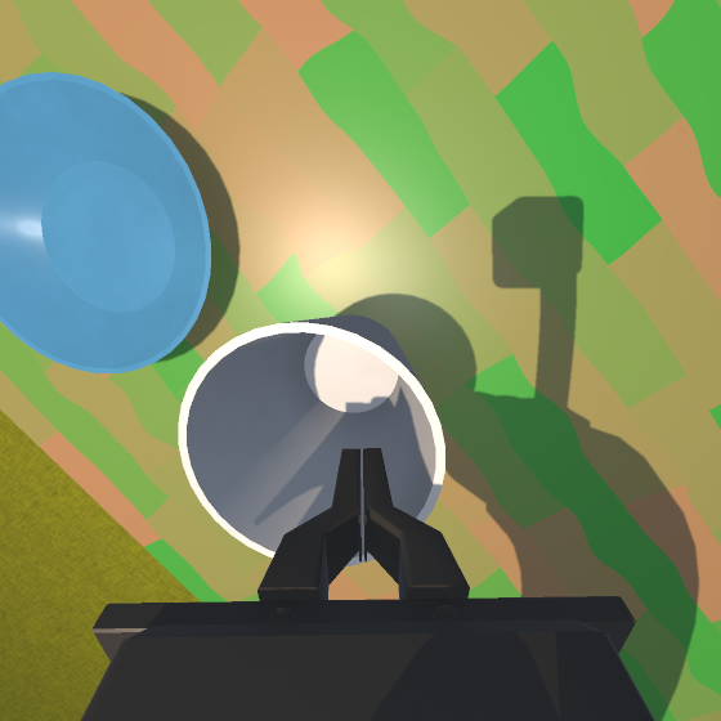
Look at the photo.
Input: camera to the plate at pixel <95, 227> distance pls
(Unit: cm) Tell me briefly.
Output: Estimated at 20.9 cm.
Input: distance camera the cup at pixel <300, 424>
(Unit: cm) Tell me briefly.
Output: Approximately 19.4 cm.
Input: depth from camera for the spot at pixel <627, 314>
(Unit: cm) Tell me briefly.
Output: Close to 19.2 cm.
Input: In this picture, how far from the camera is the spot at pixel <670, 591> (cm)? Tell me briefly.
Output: Estimated at 23.3 cm.
